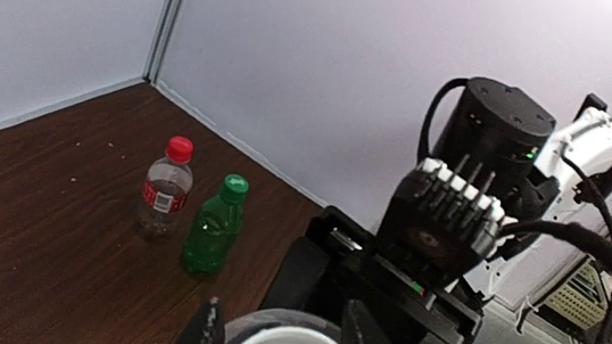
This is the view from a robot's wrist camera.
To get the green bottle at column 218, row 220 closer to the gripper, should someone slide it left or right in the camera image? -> Right
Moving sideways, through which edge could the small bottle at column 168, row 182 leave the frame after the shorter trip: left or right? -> Left
